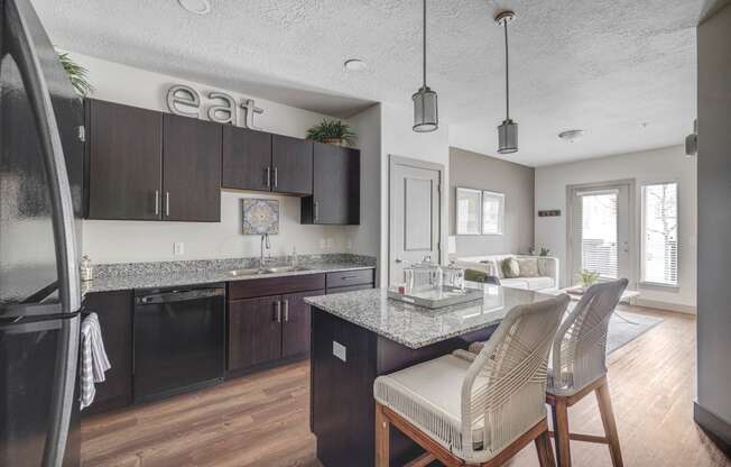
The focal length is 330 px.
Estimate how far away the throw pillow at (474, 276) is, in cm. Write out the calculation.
Edges: (464, 272), (488, 276)
Real span ≈ 25.6 cm
Apparent span = sqrt((488 - 464)^2 + (276 - 272)^2) = 24 px
Distance = focal length * real span / apparent span = 330 * 25.6 / 24 = 352.0 cm
